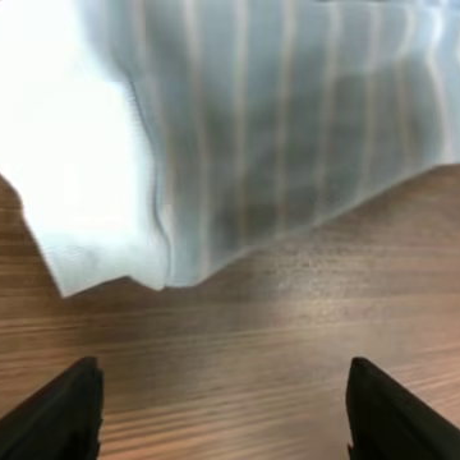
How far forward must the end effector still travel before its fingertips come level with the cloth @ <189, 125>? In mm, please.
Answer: That'd be 38 mm.
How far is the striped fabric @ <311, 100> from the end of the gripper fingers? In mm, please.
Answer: Close to 79 mm.
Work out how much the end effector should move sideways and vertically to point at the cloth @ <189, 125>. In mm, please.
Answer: Needs 9 mm to the left and 49 mm up to point at the cloth @ <189, 125>.
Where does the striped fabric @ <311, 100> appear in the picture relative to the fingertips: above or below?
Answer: The striped fabric @ <311, 100> appears above the fingertips in the picture.
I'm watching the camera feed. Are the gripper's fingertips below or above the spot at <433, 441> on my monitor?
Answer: The gripper's fingertips appear above the spot at <433, 441> in the camera image.
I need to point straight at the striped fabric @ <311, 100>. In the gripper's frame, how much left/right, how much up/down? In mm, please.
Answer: To center the striped fabric @ <311, 100> on the tool axis, the gripper moves 24 mm to the right and 54 mm up.
